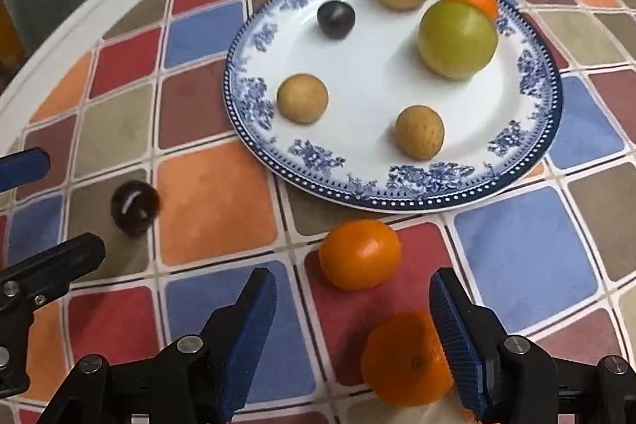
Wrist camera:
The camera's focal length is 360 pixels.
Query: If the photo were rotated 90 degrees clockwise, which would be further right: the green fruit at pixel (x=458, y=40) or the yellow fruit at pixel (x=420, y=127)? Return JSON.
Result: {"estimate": "the green fruit"}
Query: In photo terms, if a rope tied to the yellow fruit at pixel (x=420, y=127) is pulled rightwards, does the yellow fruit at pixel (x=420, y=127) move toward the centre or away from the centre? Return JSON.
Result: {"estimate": "away from the centre"}
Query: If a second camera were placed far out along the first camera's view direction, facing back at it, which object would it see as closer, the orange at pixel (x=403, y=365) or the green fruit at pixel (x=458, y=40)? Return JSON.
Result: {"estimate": "the green fruit"}
